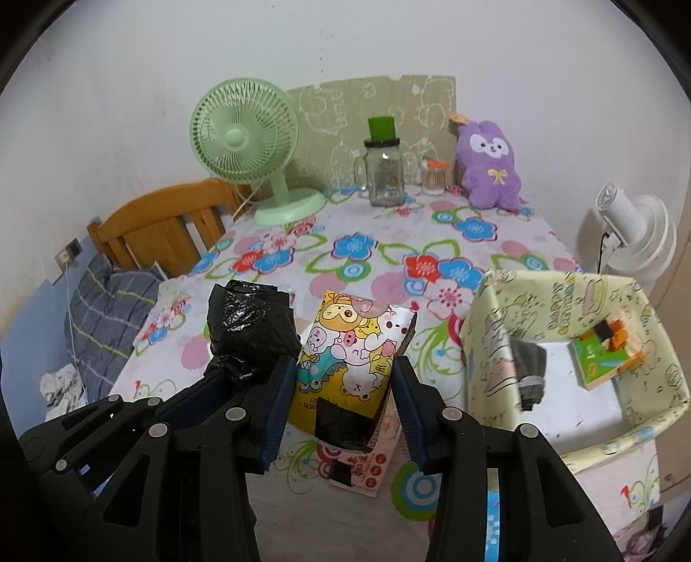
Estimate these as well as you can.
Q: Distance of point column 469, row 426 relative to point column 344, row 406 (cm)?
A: around 5.5 centimeters
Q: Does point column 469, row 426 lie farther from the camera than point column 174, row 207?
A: no
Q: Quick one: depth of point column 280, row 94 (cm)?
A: around 34.2 centimeters
